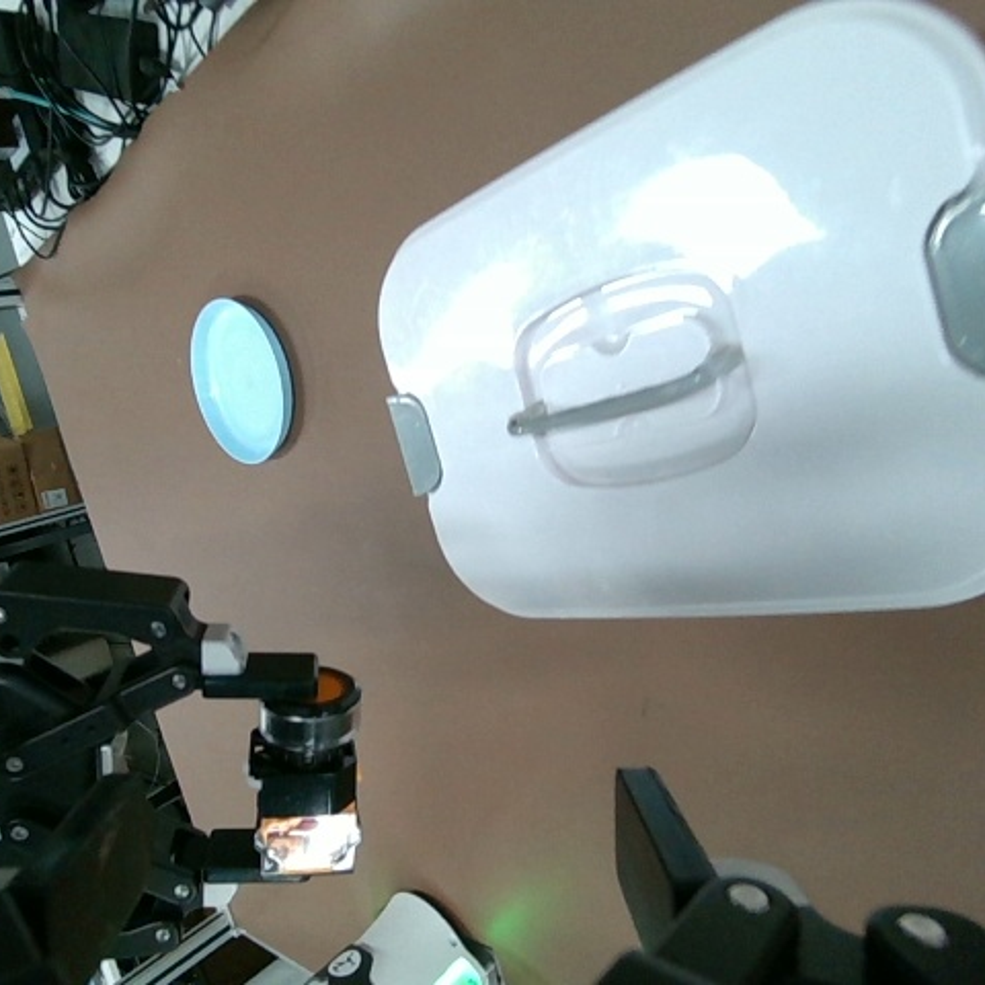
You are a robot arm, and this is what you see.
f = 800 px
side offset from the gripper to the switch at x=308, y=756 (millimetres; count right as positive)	-35
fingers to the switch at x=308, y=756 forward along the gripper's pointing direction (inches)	5
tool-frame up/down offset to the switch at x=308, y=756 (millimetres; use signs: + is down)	53
